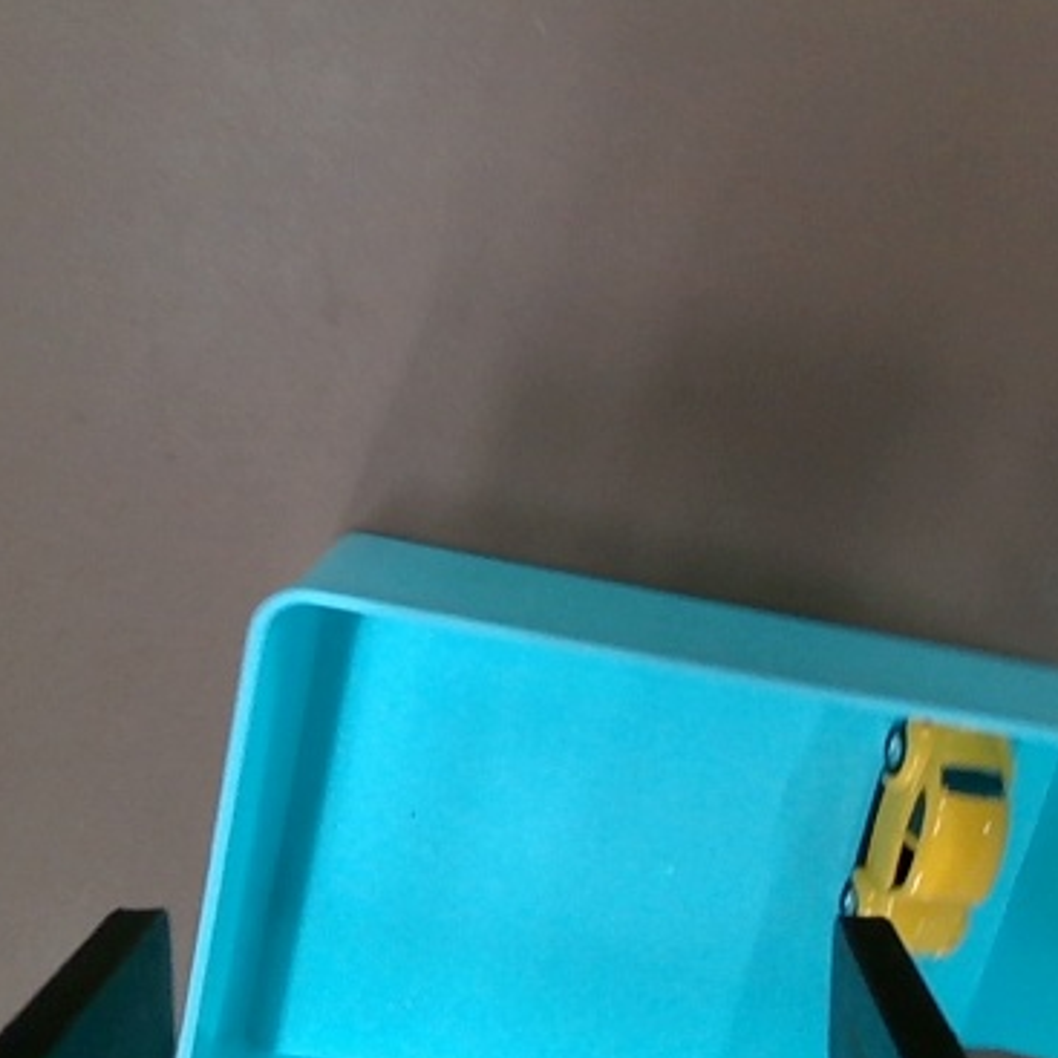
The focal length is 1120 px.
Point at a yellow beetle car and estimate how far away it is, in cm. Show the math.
Position in the image: (935, 834)
Endpoints: (867, 819), (1000, 857)
Apparent span = √((1000 - 867)² + (857 - 819)²) = 138 px
Real span ≈ 4.9 cm
Distance from the camera = focal length × real span / apparent span = 1120 × 4.9 / 138 = 39.8 cm
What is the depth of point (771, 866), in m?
0.448
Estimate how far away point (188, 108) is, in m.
0.365
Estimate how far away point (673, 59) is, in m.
0.374
